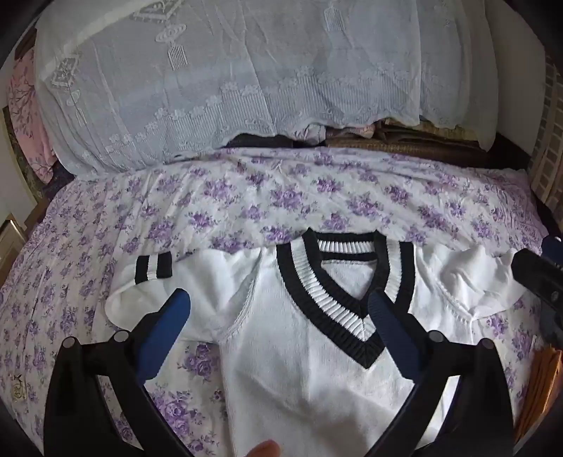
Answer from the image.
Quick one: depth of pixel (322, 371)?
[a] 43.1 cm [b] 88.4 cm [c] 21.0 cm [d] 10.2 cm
c
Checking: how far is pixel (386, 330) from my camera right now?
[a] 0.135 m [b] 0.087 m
b
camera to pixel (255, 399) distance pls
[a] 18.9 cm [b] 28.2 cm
a
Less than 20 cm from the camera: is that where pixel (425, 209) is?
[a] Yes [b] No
b
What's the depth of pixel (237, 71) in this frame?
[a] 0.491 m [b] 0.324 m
a
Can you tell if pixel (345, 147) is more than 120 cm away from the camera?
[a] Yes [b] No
b
